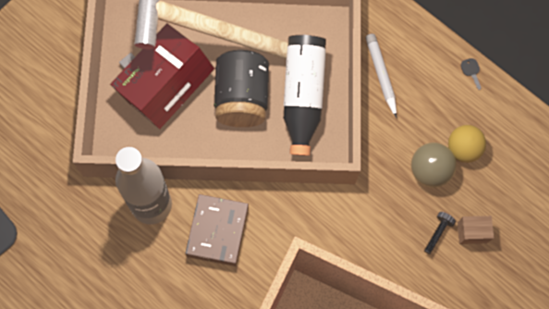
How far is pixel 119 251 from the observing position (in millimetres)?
1282

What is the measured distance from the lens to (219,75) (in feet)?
4.24

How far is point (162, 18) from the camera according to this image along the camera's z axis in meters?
1.20

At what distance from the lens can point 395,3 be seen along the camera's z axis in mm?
1403

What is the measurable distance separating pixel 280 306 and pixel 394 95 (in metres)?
0.36

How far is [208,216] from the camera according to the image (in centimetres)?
126.8

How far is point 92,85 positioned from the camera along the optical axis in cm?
131.0

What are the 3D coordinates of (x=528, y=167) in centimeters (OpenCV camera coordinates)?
(38.6, 2.0, 132.6)

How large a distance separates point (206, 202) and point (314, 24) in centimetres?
33.5

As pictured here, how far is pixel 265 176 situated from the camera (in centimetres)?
128.4

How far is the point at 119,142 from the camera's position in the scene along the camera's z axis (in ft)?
4.35

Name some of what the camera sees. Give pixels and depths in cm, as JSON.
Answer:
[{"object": "ball", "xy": [433, 165], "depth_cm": 125.7}, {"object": "hammer", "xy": [190, 19], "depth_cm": 121.9}, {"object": "box", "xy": [217, 230], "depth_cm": 126.2}]

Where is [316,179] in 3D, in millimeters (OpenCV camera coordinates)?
(62, 37, 1296)

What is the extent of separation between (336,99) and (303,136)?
106 mm

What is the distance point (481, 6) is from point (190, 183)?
119.6 centimetres
